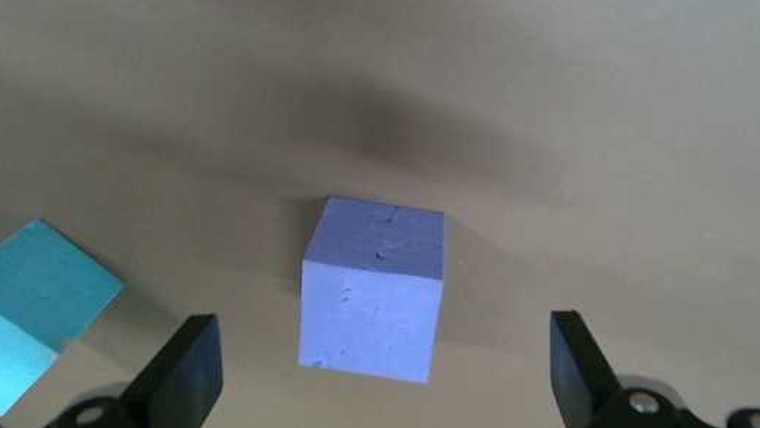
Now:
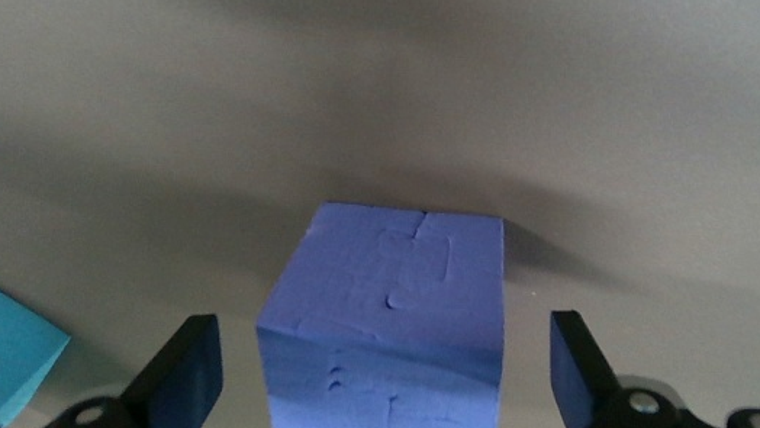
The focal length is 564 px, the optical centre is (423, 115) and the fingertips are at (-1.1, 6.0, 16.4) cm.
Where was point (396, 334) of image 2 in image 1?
[384, 271]
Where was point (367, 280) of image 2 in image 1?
[365, 242]
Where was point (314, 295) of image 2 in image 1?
[334, 247]
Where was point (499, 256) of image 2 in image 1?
[442, 234]
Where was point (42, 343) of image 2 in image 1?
[101, 288]
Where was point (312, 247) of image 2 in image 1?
[329, 221]
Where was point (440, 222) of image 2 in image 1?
[406, 213]
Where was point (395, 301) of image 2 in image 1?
[382, 254]
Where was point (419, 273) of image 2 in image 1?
[395, 240]
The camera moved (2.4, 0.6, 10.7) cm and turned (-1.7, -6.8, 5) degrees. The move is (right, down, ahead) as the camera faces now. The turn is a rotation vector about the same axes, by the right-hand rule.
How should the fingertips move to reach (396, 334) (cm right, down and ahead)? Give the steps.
In image 1: (384, 271)
Lens distortion: small
Corrected for the turn = (384, 271) rotated by (1.7, 6.8, -5) degrees = (464, 253)
Parallax in y = 253 − 334 = -81 px
Pixels from centre = 253 − 115 = 138 px
Depth = (focal length × move down − pixels from centre × move ahead) ÷ parallax = (564 × 0.6 − 138 × 10.7) ÷ (-81) = (338.4 − 1476.6) ÷ (-81) = -1138.2 ÷ (-81) = 14.1 cm
Right of the camera = (x − centre x) × depth ÷ focal length = (396 − 423) × 14.1 ÷ 564 = -0.7 cm
Down from the camera = (y − centre y) × depth ÷ focal length = (334 − 115) × 14.1 ÷ 564 = 5.5 cm
Offset = (right, down, depth) − fingertips = (-0.7, 5.5, 14.1) − (-1.1, 6.0, 16.4) = (0.4, -0.5, -2.3) cm
Between the fingers? yes
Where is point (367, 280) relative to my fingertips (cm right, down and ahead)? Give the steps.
In image 1: (365, 242)
Lens distortion: small
Corrected for the turn = (365, 242) rotated by (1.7, 6.8, -5) degrees = (443, 226)
Parallax in x = 443 − 367 = 76 px
Pixels from centre = 443 − 423 = 20 px
Depth = (focal length × move right − pixels from centre × move ahead) ÷ parallax = (564 × 2.4 − 20 × 10.7) ÷ 76 = (1353.6 − 214) ÷ 76 = 1139.6 ÷ 76 = 15.0 cm
Right of the camera = (x − centre x) × depth ÷ focal length = (367 − 423) × 15.0 ÷ 564 = -1.5 cm
Down from the camera = (y − centre y) × depth ÷ focal length = (280 − 115) × 15.0 ÷ 564 = 4.4 cm
Offset = (right, down, depth) − fingertips = (-1.5, 4.4, 15.0) − (-1.1, 6.0, 16.4) = (-0.4, -1.6, -1.4) cm
Between the fingers? maybe
